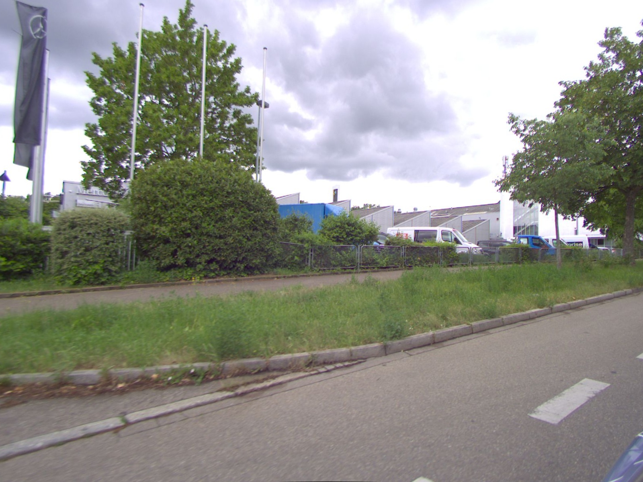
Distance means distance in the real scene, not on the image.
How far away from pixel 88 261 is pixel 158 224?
172 cm

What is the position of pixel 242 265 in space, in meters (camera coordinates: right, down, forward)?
(-2.26, 0.68, 11.40)

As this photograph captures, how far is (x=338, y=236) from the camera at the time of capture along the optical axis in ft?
48.0

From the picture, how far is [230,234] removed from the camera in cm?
1119

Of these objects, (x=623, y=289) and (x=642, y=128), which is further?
(x=642, y=128)

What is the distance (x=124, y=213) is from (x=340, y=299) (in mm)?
6636

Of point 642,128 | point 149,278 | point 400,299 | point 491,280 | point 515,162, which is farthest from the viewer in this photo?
point 642,128

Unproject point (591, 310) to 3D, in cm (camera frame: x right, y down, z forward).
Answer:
(579, 143, 843)

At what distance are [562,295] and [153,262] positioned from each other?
9.78 m

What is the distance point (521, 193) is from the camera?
42.5ft

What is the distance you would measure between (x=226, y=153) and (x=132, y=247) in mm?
8718

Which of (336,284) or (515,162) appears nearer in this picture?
(336,284)

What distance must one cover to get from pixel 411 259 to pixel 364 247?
2.06 meters

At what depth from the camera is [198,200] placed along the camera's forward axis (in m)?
10.6

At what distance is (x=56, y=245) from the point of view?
921 cm

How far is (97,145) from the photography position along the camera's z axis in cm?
1806

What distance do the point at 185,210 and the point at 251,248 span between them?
213 cm

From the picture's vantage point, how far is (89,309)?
5562mm

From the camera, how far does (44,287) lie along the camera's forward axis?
872 centimetres

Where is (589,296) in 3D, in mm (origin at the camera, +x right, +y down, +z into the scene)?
(6587, 1316, 9668)

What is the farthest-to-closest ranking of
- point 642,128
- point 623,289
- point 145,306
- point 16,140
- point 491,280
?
point 642,128
point 16,140
point 623,289
point 491,280
point 145,306

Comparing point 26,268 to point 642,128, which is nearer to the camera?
point 26,268

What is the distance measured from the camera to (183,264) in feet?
35.1
